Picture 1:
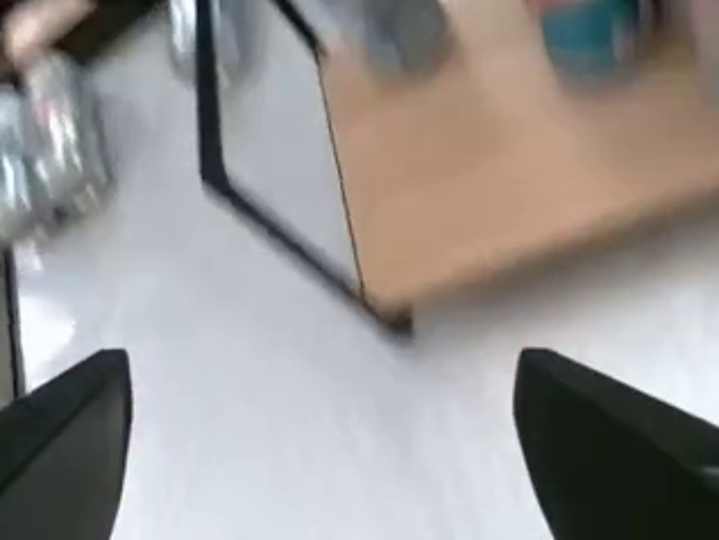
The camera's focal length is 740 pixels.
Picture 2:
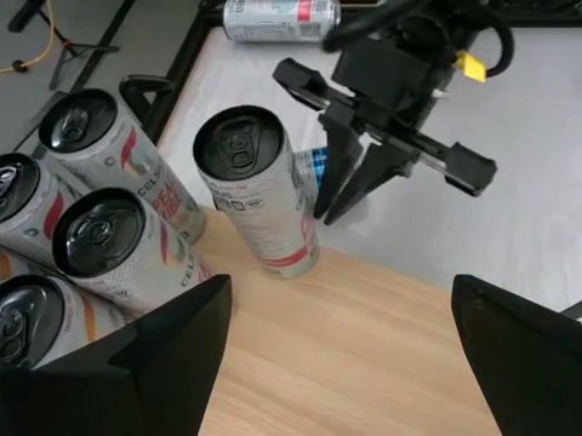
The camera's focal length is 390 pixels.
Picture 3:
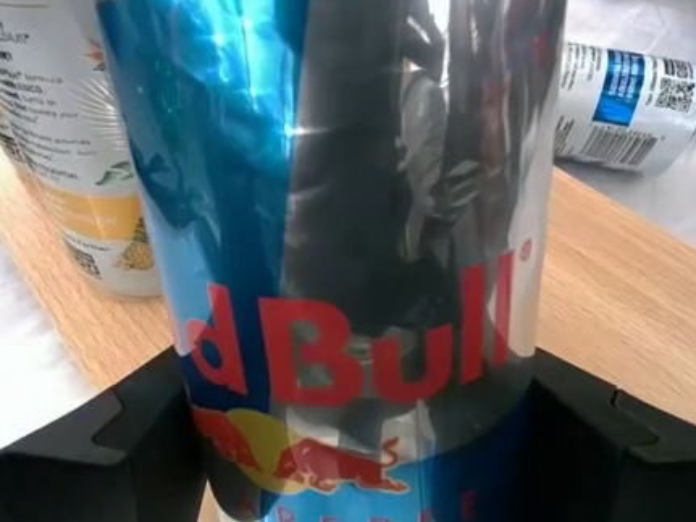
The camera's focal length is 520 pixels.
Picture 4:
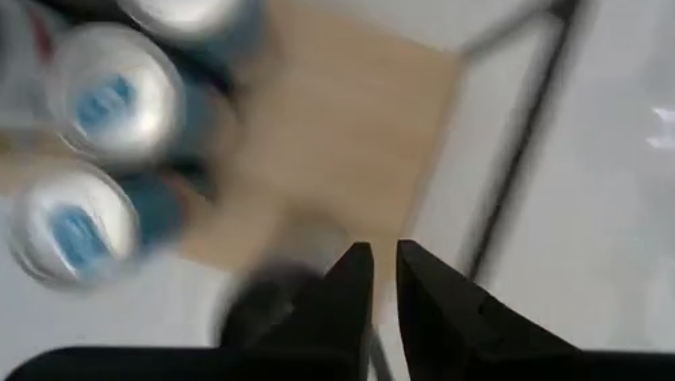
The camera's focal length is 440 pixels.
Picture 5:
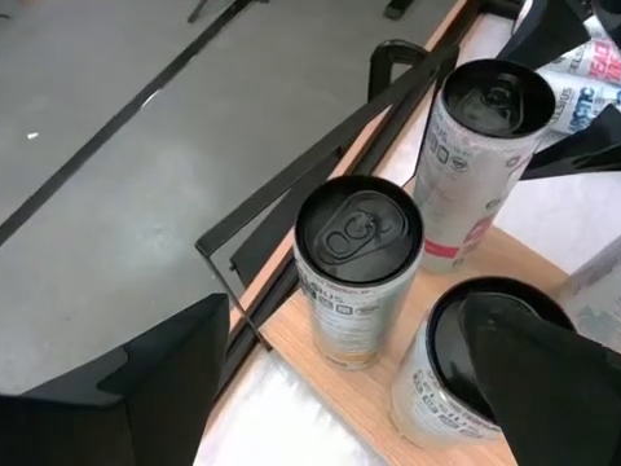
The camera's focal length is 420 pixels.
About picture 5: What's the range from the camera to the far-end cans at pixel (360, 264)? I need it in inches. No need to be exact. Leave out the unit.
7
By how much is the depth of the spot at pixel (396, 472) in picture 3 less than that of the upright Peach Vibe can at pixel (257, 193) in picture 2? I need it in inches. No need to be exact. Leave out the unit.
6
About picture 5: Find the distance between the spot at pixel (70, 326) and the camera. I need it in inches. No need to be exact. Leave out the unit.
48
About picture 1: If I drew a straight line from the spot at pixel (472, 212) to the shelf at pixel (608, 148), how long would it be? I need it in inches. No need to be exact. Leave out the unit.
3
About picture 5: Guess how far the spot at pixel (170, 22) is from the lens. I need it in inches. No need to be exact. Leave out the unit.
76
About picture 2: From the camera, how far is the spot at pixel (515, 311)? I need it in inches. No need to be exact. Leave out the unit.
3
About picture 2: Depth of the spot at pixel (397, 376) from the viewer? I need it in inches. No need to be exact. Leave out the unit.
11
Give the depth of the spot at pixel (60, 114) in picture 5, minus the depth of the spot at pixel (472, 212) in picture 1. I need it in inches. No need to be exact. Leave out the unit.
50
